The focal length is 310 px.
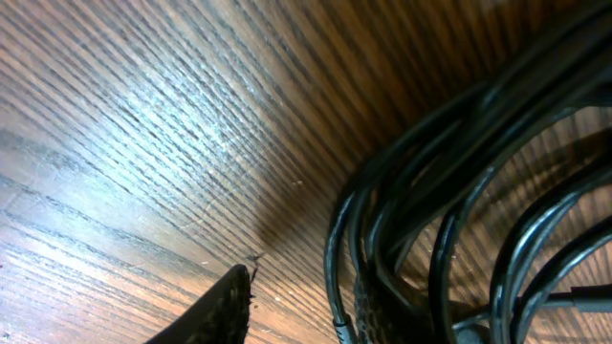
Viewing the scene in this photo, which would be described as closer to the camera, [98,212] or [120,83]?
[120,83]

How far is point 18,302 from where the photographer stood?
0.433 feet

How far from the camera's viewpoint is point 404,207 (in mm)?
84

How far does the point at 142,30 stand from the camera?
6.4cm

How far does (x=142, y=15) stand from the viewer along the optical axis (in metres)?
0.063

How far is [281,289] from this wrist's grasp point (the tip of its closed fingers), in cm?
2.6

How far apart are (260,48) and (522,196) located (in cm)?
8.0

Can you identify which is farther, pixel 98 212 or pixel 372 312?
pixel 98 212

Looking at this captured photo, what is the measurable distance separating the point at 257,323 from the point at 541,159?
0.119 metres

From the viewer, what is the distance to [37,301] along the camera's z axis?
0.429ft

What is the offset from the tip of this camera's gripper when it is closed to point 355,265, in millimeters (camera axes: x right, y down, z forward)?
(16, -5, 2)

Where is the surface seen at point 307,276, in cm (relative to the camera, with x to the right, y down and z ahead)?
(0.0, 3.8, 11.2)

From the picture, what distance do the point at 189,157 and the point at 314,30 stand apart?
4.6cm

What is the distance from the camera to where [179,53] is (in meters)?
0.067

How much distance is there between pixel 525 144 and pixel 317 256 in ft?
0.221

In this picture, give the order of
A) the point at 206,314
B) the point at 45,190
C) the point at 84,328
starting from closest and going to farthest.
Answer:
the point at 206,314, the point at 45,190, the point at 84,328

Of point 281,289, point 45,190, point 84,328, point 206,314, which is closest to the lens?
point 206,314

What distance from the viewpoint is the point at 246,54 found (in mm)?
67

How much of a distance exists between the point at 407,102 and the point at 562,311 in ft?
0.373

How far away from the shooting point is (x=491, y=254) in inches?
3.99

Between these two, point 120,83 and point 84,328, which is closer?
point 120,83

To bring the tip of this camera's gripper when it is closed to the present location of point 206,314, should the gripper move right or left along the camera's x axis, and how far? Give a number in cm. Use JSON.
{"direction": "left", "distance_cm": 2.0}

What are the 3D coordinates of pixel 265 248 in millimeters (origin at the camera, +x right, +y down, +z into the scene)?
(-14, 26, 104)

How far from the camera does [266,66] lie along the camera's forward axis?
0.068 metres

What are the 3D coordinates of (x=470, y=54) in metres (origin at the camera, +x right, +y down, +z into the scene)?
(0.034, -0.025, 0.065)

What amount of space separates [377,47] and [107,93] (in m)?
0.063

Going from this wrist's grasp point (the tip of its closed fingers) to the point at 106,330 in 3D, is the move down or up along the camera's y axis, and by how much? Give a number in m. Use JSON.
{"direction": "down", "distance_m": 0.040}
